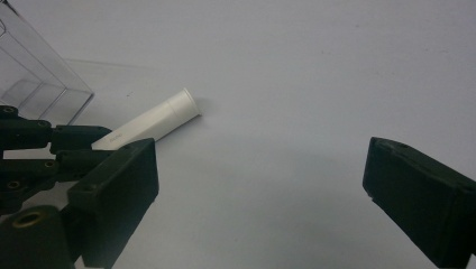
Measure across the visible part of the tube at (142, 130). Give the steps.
Physical span: about 7.5 cm
Opposite edges: (110, 150), (194, 100)
Span in the image = sqrt((194 - 110)^2 + (150 - 100)^2) = 98 px
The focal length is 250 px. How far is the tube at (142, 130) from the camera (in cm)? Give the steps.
Depth = focal length * physical span / span in the image = 250 * 7.5 / 98 = 19.1 cm
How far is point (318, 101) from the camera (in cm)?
19.9
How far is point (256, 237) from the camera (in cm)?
15.0
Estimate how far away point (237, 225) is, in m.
0.156
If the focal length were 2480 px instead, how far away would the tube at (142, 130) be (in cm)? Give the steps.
Depth = focal length * physical span / span in the image = 2480 * 7.5 / 98 = 189.8 cm
